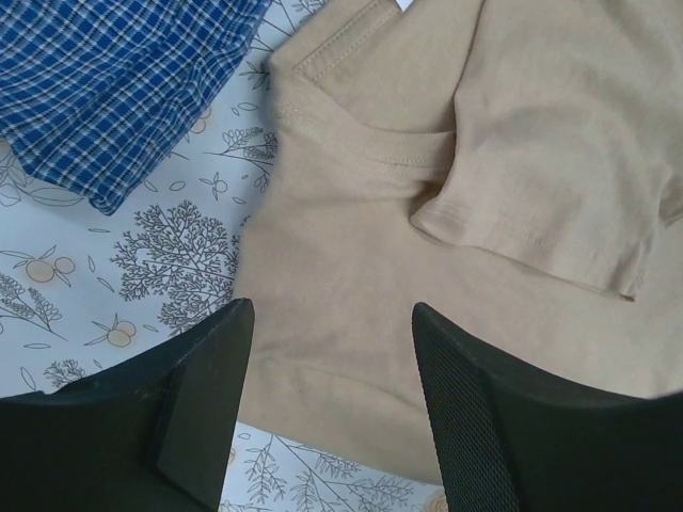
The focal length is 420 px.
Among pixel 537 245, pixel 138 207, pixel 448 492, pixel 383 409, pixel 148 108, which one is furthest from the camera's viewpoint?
pixel 383 409

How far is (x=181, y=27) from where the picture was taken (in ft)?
0.512

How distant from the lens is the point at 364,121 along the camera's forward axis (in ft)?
0.688

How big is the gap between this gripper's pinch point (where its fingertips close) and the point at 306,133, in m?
0.080

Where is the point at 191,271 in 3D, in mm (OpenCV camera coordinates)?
(-71, 6, 211)

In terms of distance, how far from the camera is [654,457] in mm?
40

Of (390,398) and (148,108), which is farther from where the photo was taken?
(390,398)

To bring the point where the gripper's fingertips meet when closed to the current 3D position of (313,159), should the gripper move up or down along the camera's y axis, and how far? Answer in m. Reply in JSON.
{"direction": "up", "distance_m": 0.062}

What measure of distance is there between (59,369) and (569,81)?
0.305m

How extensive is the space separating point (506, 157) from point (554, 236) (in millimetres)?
65

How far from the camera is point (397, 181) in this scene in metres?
0.217

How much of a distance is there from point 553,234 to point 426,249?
0.076 meters

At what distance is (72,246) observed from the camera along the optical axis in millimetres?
194

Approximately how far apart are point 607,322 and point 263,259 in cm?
23.8

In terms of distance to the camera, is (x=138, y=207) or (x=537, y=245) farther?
(x=537, y=245)

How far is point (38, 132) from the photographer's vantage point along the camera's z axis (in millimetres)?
130

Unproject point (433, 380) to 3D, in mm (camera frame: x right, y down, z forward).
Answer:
(28, 33, 115)

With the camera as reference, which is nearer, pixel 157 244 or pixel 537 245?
pixel 157 244

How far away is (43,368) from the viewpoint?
207mm

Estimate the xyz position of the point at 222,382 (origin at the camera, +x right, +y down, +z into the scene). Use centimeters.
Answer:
(-3.0, 3.3, 11.3)

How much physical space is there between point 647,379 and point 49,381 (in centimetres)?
39.3

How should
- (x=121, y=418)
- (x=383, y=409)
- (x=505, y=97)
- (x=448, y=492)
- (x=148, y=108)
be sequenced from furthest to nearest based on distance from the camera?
(x=383, y=409) > (x=505, y=97) > (x=148, y=108) > (x=448, y=492) > (x=121, y=418)

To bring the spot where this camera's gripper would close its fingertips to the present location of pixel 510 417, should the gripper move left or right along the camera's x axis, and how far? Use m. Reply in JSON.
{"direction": "right", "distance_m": 0.029}

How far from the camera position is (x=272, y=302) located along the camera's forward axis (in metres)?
0.225

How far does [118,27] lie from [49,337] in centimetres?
14.7

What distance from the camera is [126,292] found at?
0.206 meters

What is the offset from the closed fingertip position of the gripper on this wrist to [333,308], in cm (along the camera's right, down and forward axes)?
(0.2, 0.9, 8.6)
